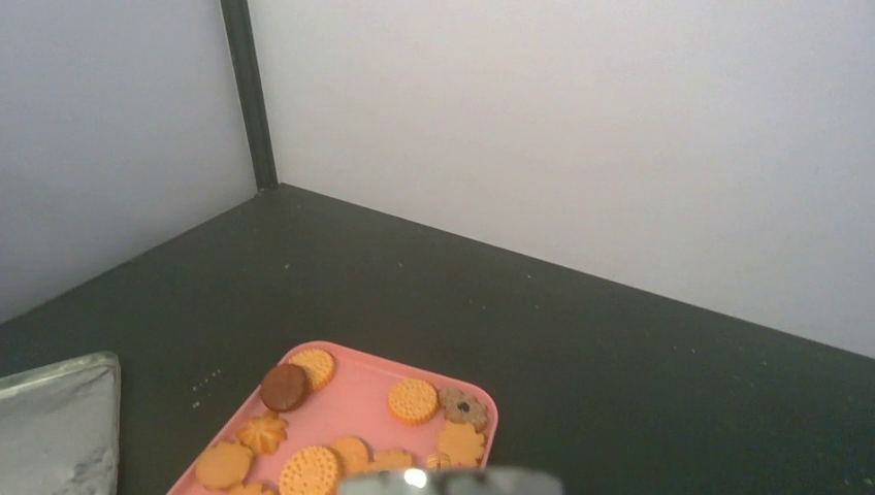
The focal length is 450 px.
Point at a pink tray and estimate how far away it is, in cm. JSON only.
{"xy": [345, 409], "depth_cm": 41.1}
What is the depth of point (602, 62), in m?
0.493
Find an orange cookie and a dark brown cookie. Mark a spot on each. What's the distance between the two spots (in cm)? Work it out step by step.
Orange cookie: at (411, 394), depth ~ 41.5 cm
Dark brown cookie: at (284, 392), depth ~ 40.0 cm
Offset across the image ~ 11.4 cm
Depth offset = 41.5 - 40.0 = 1.5 cm
Distance = sqrt(offset across the image**2 + depth offset**2) = sqrt(11.4**2 + 1.5**2) = 11.5 cm
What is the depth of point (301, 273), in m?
0.591
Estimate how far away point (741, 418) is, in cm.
41.7
